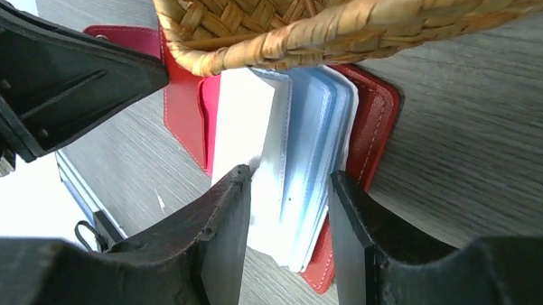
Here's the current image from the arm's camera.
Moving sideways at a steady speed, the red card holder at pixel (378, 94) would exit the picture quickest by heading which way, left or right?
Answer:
right
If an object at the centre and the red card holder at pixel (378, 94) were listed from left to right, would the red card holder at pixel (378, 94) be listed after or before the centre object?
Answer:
after
